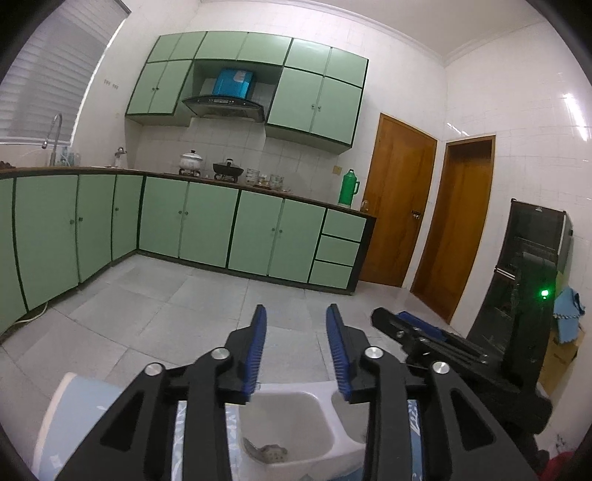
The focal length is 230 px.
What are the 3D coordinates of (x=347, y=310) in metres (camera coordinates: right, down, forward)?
(0.429, 0.485, 1.797)

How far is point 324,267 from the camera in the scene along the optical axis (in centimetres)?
200.1

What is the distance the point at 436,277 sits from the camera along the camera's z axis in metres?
2.352

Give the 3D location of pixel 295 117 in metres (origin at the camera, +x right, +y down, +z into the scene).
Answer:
(-0.001, -1.165, 1.723)

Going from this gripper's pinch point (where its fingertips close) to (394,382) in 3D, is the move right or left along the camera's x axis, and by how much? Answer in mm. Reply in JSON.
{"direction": "right", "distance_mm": 33}

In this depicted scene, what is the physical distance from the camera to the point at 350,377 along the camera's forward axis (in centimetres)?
7.1

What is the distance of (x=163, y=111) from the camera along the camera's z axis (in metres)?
1.577

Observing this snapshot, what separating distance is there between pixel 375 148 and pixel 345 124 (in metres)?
0.684

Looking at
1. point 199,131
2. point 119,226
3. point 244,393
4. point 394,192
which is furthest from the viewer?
point 394,192

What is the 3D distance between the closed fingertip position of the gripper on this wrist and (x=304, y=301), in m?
1.708

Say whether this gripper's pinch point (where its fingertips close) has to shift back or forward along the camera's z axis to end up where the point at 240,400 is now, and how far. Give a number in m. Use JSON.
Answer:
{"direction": "back", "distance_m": 0.066}

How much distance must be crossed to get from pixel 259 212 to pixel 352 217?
2.583 feet

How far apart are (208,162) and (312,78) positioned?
1.361m

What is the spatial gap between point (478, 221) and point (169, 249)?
3031 millimetres

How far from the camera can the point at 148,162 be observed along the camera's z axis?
207.3cm

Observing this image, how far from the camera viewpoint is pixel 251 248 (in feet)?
6.256

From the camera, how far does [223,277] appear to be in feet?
6.100

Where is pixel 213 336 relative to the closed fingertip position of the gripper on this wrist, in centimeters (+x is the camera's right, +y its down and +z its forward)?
(-44.1, 42.2, 97.2)

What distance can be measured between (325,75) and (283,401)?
2292mm

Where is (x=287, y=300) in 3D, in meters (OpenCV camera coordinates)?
(-0.062, 0.384, 1.747)

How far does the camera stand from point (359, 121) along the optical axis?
2181 mm

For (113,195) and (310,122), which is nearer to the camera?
(113,195)

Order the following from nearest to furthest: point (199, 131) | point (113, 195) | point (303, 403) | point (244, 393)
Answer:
point (244, 393) → point (303, 403) → point (113, 195) → point (199, 131)

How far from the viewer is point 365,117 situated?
217.2 cm

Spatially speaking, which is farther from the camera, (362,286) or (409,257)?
(409,257)

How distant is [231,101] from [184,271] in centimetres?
154.0

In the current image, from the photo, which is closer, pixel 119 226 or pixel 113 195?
pixel 113 195
